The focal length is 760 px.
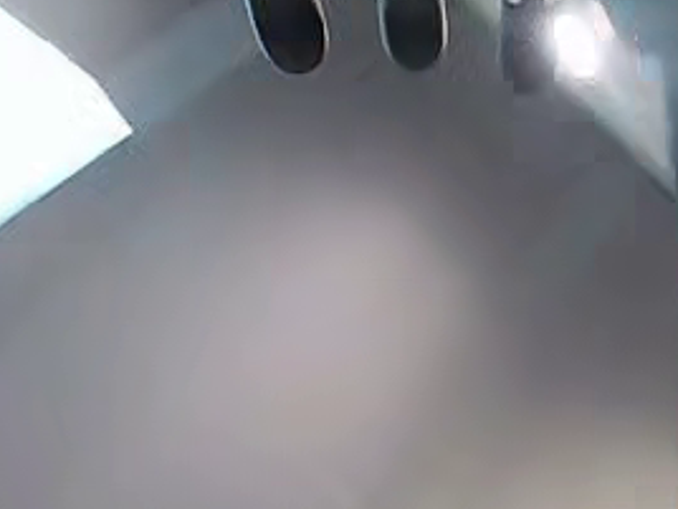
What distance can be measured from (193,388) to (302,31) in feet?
3.01

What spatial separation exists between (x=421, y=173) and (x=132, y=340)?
52.6 cm

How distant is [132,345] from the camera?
1.08m

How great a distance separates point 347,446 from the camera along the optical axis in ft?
3.35

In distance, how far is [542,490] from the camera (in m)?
1.00

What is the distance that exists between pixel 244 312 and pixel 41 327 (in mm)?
260

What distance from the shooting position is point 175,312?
1114mm

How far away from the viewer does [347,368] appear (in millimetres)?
1085

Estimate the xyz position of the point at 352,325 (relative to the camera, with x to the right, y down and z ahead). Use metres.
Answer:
(0.022, 0.105, 1.123)

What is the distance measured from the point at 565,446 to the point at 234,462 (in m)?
0.46

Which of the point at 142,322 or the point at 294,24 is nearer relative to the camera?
the point at 294,24

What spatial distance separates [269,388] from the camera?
3.472 feet

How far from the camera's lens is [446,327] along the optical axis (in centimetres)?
113.2

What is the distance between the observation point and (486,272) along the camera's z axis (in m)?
1.19

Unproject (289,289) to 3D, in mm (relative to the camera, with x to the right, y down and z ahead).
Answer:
(-69, 54, 1148)

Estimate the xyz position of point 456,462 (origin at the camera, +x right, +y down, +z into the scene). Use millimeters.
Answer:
(161, 284, 1018)

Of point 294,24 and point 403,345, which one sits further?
point 403,345

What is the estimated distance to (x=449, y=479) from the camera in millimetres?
1004

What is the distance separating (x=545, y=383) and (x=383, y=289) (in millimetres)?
282

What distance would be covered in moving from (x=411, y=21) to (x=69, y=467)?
916 mm
